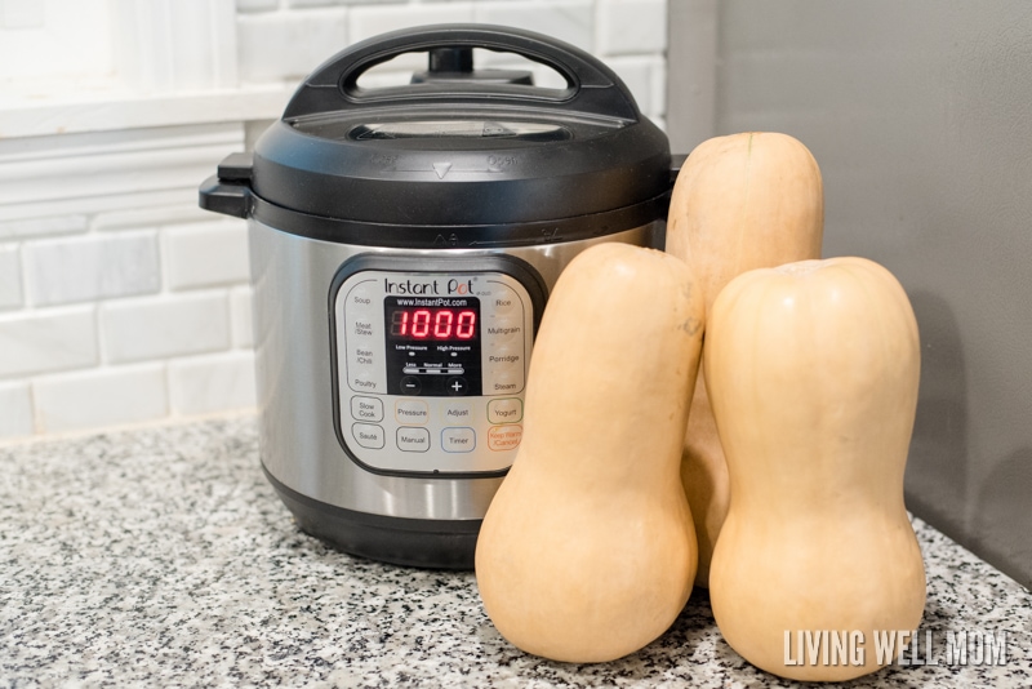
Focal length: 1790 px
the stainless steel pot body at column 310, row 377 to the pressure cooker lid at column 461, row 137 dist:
18.0 cm
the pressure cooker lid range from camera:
111.3 cm
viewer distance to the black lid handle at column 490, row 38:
115.9 cm
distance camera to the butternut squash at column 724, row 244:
107.0 cm
